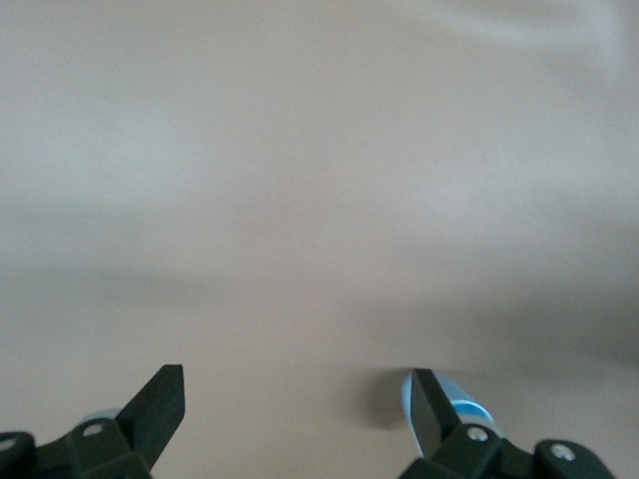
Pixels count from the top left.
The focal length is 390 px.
Prompt: How far back from the lens is the point at [192, 254]?
(A) 45.8 cm
(B) 69.0 cm
(C) 30.4 cm
Response: A

Prompt: What is the depth value of the point at [178, 173]?
(A) 19.5 cm
(B) 44.6 cm
(C) 29.5 cm
Response: B

Prompt: Tell me how far into the scene the point at [60, 262] sits, measured from the camera.
(A) 76.5 cm
(B) 45.4 cm
(C) 26.9 cm
Response: B

Prompt: When you look at this picture and think about how far things are from the camera, which would you say is nearer, the point at [133, 272] or the point at [171, 435]?
(A) the point at [133, 272]
(B) the point at [171, 435]
Response: B

Prompt: What distance is the point at [369, 128] from the camera at?
(A) 14.1 cm
(B) 25.1 cm
(C) 44.7 cm
Response: C

Prompt: Need depth of the point at [607, 112] from the camera.
(A) 23.7 cm
(B) 86.0 cm
(C) 45.2 cm
Response: C

